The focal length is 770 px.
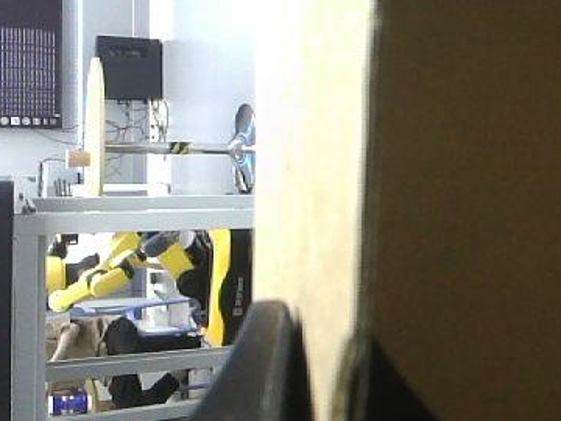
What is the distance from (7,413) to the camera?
1.089 m

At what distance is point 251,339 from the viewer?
0.341 ft

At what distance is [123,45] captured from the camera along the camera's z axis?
13.261ft

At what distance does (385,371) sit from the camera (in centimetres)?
9.4

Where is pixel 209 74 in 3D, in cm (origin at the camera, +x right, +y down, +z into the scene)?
(-33.4, -64.3, 359.6)

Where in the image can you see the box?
(557, 133)

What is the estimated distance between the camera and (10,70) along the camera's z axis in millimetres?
4015

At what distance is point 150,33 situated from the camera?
4.176 metres

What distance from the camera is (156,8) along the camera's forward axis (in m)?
4.232

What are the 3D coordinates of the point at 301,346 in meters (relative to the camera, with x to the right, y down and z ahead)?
(0.003, 0.018, 0.104)

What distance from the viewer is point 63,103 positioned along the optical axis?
13.490 feet

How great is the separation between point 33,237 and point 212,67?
2.568 metres
